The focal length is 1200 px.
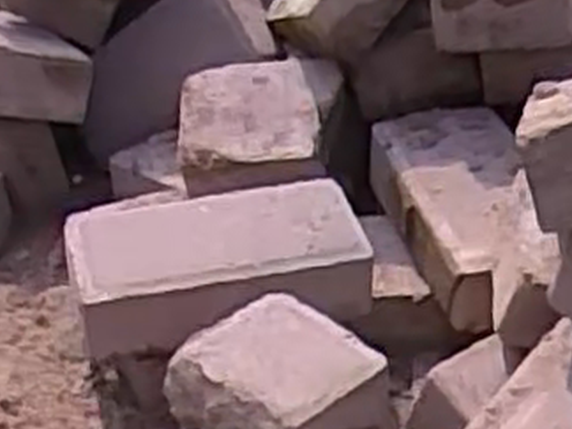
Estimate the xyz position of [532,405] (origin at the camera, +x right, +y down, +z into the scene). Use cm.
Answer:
(13.9, 10.8, 67.8)

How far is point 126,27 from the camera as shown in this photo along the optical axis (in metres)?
1.087

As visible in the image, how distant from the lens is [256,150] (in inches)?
37.85

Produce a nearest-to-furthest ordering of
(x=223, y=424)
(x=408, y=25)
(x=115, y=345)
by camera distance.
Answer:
1. (x=223, y=424)
2. (x=115, y=345)
3. (x=408, y=25)

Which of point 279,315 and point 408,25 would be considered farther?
point 408,25

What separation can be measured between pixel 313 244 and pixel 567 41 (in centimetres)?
26.0

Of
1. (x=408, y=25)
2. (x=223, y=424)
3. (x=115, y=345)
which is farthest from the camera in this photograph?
(x=408, y=25)

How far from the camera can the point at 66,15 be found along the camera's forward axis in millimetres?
1087

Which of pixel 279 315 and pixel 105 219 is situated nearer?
pixel 279 315

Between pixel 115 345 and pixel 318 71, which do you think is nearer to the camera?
pixel 115 345

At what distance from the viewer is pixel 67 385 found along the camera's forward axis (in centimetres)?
89.6

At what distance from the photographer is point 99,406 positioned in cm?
87.2

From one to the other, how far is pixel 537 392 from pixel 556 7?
13.40 inches

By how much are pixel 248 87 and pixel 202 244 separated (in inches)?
8.24

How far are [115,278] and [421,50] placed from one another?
1.047 feet

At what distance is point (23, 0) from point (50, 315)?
0.308 m

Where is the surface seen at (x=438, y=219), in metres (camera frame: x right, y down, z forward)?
(0.111, 0.004, 0.879)

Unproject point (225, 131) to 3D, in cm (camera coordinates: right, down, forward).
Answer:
(-5.0, -6.7, 98.0)

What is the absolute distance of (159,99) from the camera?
1115 mm

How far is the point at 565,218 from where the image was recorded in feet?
2.026

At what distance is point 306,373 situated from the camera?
74.1 cm

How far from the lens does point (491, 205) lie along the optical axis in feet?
2.884

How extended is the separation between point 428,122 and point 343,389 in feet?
1.008
